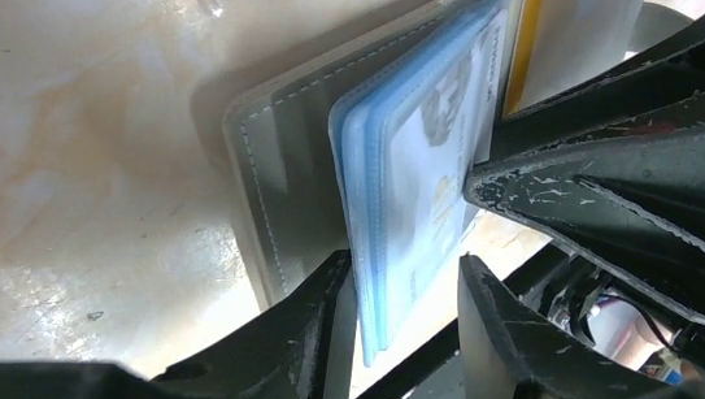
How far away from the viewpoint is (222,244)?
138mm

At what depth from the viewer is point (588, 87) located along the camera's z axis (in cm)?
15.9

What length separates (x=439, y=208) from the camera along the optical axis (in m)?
0.168

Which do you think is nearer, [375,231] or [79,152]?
[79,152]

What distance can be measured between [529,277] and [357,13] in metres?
0.247

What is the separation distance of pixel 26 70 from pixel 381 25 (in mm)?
72

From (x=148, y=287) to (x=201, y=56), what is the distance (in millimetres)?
55

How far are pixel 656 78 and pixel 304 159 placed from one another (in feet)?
0.325

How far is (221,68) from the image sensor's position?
0.360 feet

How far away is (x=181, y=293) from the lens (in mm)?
138

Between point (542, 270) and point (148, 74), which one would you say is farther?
point (542, 270)

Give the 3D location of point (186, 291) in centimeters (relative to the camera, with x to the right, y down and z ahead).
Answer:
(-3.9, 2.2, 13.9)

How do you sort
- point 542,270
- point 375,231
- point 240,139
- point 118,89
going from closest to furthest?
point 118,89 → point 240,139 → point 375,231 → point 542,270

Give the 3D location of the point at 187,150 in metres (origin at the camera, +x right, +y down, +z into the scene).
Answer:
(-0.033, -0.010, 0.116)

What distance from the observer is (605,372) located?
0.070m

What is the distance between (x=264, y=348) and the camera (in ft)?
0.279

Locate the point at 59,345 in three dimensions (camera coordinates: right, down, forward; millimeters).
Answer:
(-61, 30, 123)

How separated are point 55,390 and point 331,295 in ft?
0.258

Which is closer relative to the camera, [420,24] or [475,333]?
[475,333]

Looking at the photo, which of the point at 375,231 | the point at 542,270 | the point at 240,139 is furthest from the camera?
the point at 542,270

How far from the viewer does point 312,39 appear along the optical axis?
0.392 feet

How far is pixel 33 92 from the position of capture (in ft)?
0.298

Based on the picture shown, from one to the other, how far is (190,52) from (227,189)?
0.114ft
